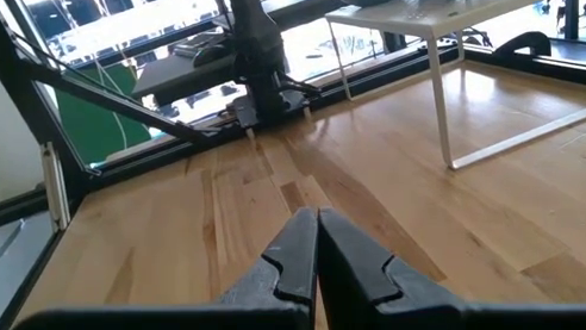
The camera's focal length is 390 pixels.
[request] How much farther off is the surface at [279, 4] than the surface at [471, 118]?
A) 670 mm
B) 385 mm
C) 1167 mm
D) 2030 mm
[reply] A) 670 mm
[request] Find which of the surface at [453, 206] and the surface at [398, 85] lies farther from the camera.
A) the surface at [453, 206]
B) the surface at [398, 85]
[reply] B) the surface at [398, 85]
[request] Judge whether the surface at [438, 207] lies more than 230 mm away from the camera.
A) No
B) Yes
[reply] B) Yes
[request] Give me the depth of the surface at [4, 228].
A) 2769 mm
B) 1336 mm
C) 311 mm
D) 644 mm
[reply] D) 644 mm
